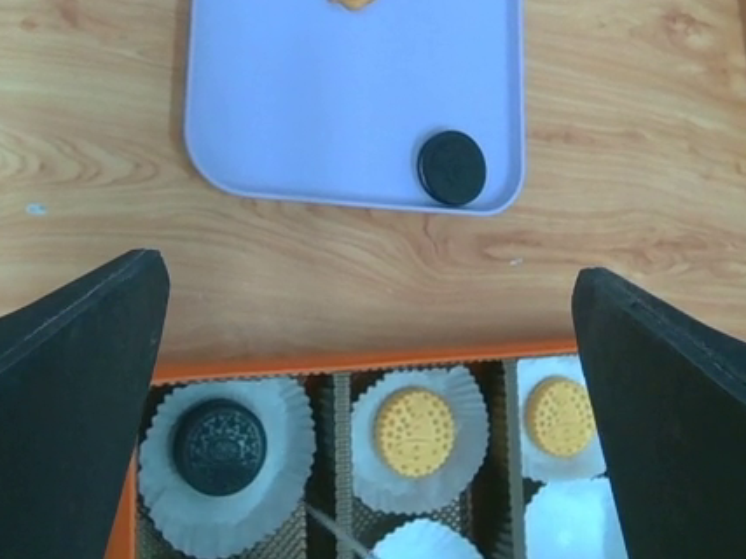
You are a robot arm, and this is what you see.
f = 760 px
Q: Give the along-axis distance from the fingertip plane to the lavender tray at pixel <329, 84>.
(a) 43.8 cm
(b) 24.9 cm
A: b
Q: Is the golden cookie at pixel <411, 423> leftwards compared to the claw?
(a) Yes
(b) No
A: b
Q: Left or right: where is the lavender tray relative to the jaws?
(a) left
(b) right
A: a
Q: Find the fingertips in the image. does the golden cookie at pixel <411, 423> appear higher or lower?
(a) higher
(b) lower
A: b
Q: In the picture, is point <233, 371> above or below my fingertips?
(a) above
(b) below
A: b
